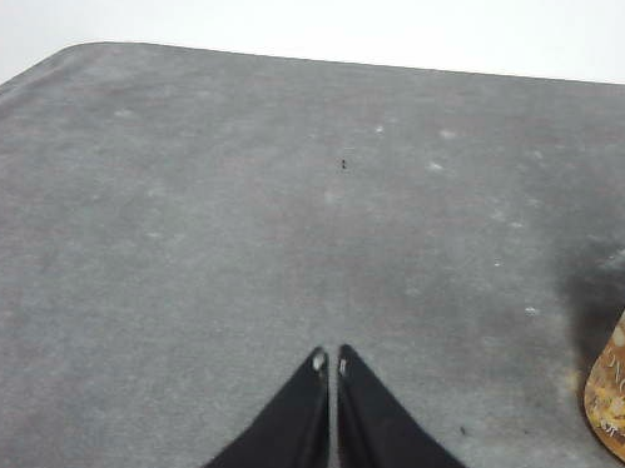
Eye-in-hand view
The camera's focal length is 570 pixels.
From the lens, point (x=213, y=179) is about 438 mm away.
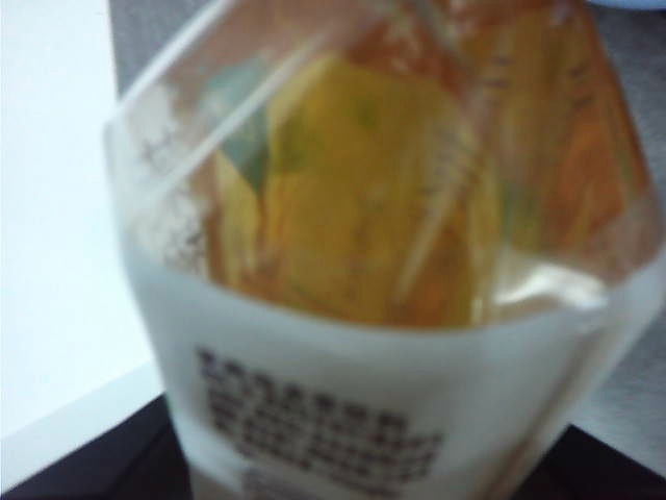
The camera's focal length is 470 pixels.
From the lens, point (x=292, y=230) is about 274 mm away.
